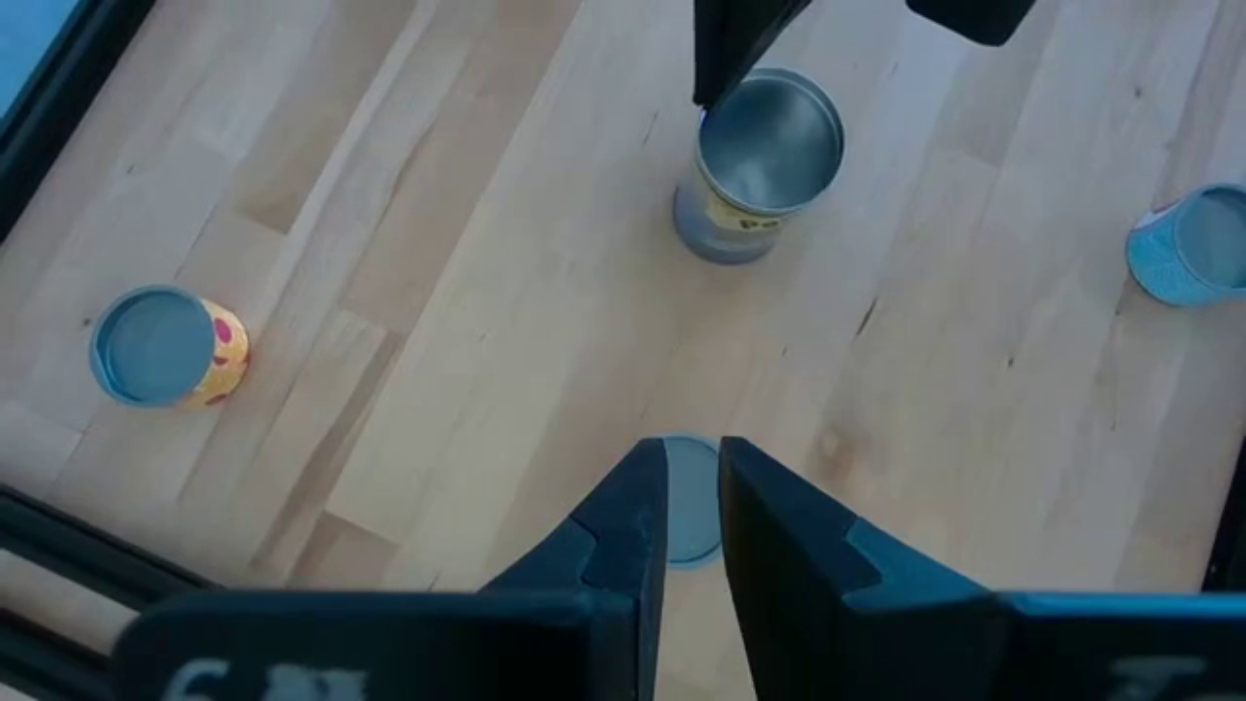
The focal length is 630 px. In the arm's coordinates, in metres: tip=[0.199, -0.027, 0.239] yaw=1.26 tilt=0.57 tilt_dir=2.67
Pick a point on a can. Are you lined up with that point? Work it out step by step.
Can: at (170, 347)
Where the gripper would land: (602, 486)
Error right in the picture: about -0.230 m
Error up in the picture: about 0.071 m
Picture right, in the arm's axes = (cos(yaw), sin(yaw)) = (cos(1.26), sin(1.26)) = (0.306, 0.952)
Picture up, in the arm's axes = (-sin(yaw), cos(yaw)) = (-0.952, 0.306)
Move = error right * picture right + error up * picture up = -0.230 * (0.306, 0.952) + 0.071 * (-0.952, 0.306) = (-0.138, -0.197) m
Goal = tip + move = (0.199, -0.027) + (-0.138, -0.197) = (0.061, -0.224) m
Length of the move = sqrt((-0.138)^2 + (-0.197)^2) = 0.241 m
Lined up (within 0.02 m)? 0.241 >= 0.02, so no
